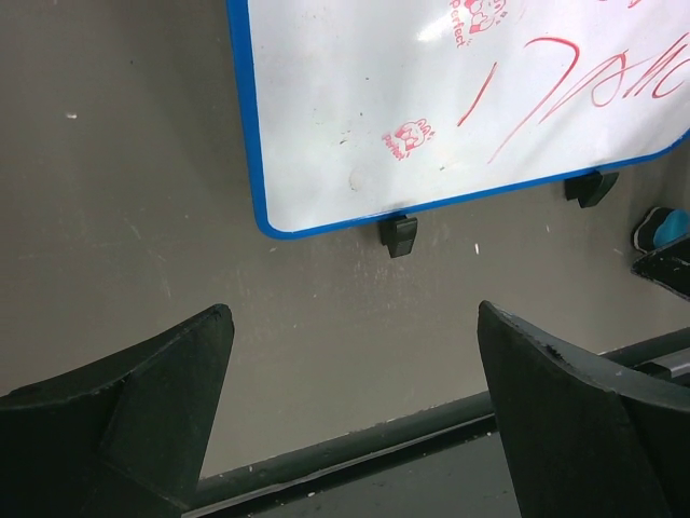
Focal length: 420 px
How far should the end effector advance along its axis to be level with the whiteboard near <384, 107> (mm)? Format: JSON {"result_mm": 82}
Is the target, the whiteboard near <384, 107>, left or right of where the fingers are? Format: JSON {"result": "right"}
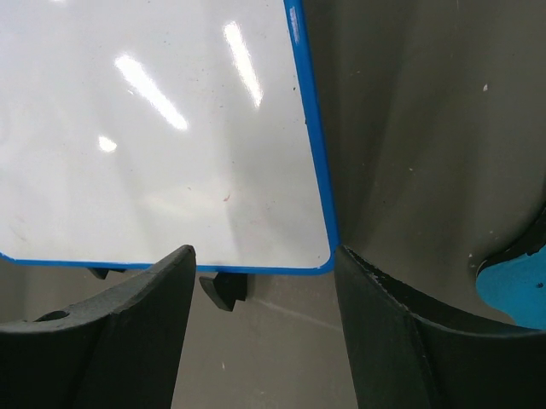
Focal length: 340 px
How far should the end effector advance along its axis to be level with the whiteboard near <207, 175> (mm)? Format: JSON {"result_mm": 40}
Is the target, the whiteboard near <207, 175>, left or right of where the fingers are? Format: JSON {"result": "left"}
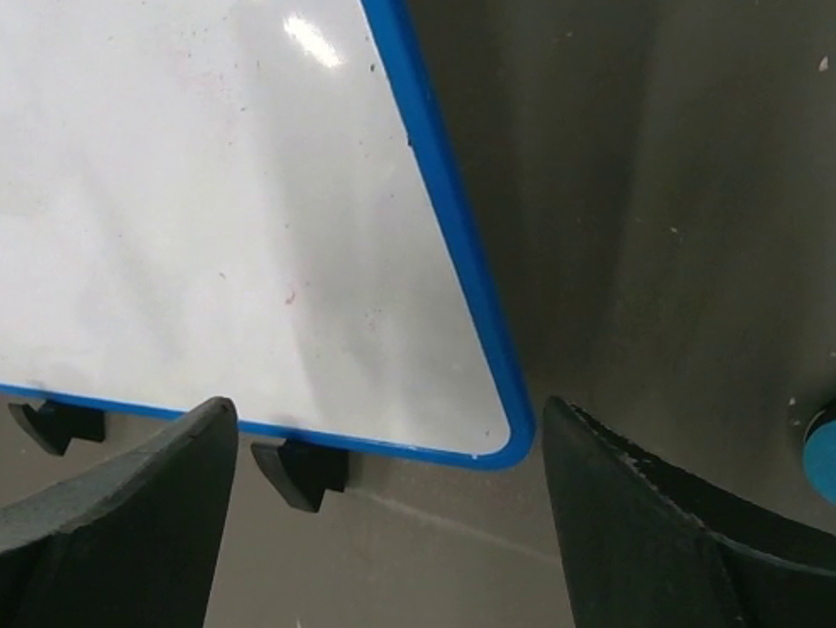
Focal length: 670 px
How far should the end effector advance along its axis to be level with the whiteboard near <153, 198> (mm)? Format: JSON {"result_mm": 51}
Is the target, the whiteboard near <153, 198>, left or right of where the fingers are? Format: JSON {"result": "left"}
